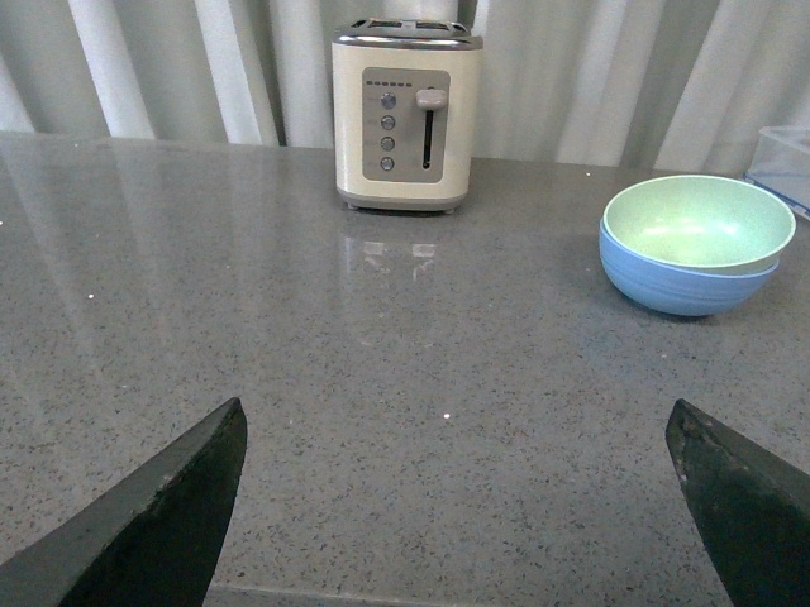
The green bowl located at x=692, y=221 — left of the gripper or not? no
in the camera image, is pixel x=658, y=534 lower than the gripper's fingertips Yes.
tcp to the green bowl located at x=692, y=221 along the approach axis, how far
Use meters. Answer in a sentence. Counting only the direction the gripper points, the green bowl located at x=692, y=221 is ahead of the jaw tips by 0.357 meters.
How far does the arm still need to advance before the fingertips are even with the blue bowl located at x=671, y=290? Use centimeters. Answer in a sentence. In the pointing direction, the distance still to close between the jaws and the blue bowl located at x=671, y=290 is 26.0 centimeters.
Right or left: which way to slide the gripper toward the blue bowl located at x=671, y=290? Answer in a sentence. From the hand's current position, the blue bowl located at x=671, y=290 is to the right.
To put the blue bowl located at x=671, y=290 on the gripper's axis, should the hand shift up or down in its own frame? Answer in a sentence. For pointing at the blue bowl located at x=671, y=290, the required vertical shift in the gripper's own frame is down.
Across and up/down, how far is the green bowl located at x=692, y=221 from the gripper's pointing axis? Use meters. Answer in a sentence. To center the green bowl located at x=692, y=221 on the tool axis, the gripper moves 0.253 meters to the right and 0.088 meters down.
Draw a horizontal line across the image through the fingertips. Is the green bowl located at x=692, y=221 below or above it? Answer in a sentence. In the image, the green bowl located at x=692, y=221 is above the fingertips.
